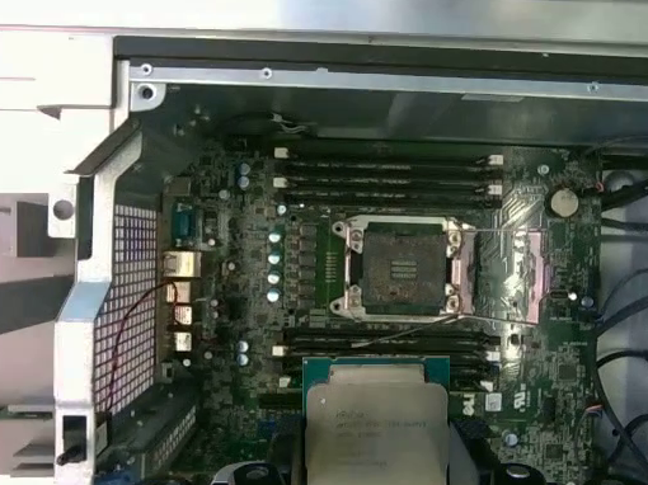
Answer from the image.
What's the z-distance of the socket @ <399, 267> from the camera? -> 14.1 inches
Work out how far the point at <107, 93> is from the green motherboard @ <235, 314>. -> 7.5 inches
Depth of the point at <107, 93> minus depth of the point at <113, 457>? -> -1.3 inches
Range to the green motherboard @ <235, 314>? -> 14.3 inches
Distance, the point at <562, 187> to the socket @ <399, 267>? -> 5.2 inches
